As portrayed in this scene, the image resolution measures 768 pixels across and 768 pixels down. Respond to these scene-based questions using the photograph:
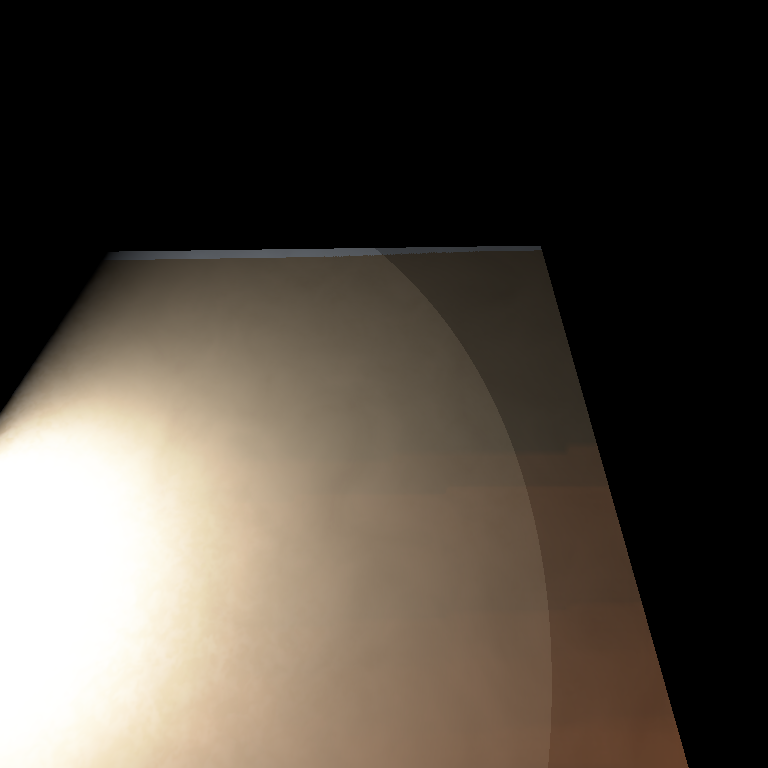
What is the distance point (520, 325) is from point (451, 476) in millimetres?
760

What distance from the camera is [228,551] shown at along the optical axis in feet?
5.71

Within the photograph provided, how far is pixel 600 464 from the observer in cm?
196.1

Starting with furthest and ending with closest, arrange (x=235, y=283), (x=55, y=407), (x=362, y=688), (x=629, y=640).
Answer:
(x=235, y=283)
(x=55, y=407)
(x=629, y=640)
(x=362, y=688)

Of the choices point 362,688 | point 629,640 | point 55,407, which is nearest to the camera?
point 362,688

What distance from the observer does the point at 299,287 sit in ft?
7.51

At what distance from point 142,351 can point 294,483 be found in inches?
32.90

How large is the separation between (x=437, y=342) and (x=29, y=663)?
1735 mm

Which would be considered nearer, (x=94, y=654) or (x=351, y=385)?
(x=94, y=654)

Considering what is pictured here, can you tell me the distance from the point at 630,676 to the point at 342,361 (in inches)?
56.92

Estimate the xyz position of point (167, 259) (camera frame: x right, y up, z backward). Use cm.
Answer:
(-95.7, 55.0, -232.8)

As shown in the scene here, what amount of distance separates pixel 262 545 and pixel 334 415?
53.2 cm

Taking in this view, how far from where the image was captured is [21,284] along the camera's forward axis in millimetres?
2221

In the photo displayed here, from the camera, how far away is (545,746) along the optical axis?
1.52m

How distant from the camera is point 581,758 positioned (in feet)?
4.97

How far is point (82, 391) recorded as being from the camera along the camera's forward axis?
1995 millimetres

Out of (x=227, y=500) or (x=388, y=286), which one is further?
(x=388, y=286)

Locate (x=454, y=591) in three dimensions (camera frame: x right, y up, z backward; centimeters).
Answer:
(23.0, -67.6, -171.7)

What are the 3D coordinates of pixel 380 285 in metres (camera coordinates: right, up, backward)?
(-0.015, 0.434, -2.320)

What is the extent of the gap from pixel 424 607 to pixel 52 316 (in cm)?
184.4

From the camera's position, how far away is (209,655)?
159.1 cm

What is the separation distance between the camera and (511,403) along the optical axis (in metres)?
2.07

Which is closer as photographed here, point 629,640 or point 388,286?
point 629,640
